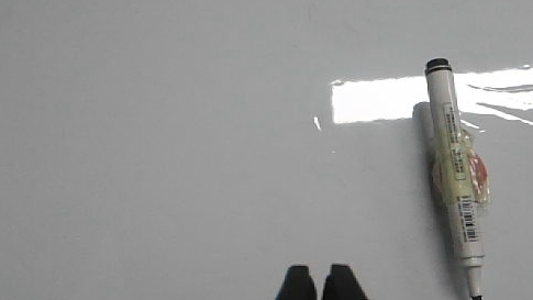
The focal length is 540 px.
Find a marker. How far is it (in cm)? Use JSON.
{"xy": [451, 169], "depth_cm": 28.2}
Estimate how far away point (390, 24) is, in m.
0.344
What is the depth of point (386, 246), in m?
0.293
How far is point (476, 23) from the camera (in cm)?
34.5
